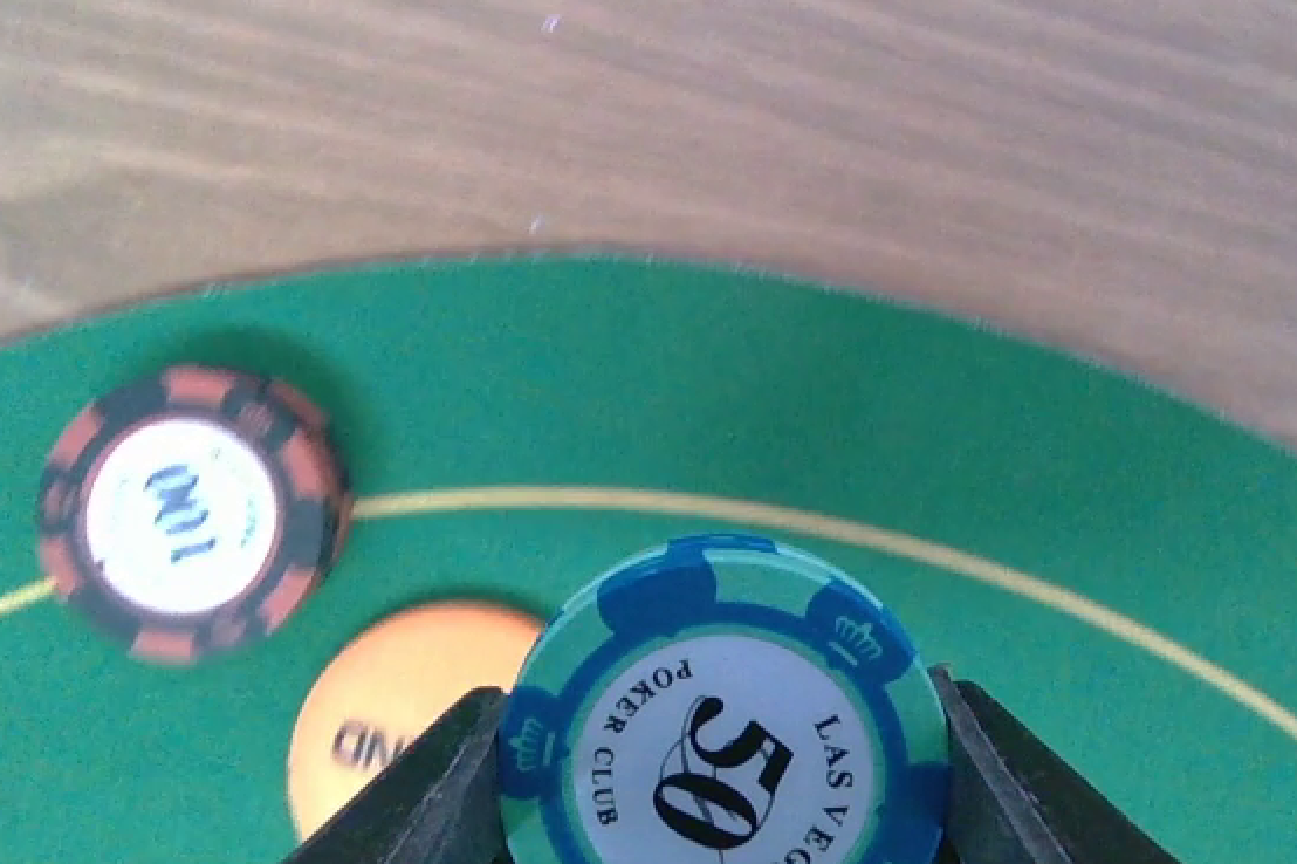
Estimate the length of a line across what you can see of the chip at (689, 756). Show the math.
Actual span ≈ 3.9 cm
Opposite edges: (499, 763), (946, 747)
Apparent span = sqrt((946 - 499)^2 + (763 - 747)^2) = 447 px
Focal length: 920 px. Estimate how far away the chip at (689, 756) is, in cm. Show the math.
Depth = focal length * actual span / apparent span = 920 * 3.9 / 447 = 8.0 cm
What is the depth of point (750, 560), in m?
0.078
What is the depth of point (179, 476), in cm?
12.6
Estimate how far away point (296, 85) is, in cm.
13.8
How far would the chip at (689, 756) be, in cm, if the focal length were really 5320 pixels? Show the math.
Depth = focal length * actual span / apparent span = 5320 * 3.9 / 447 = 46.4 cm
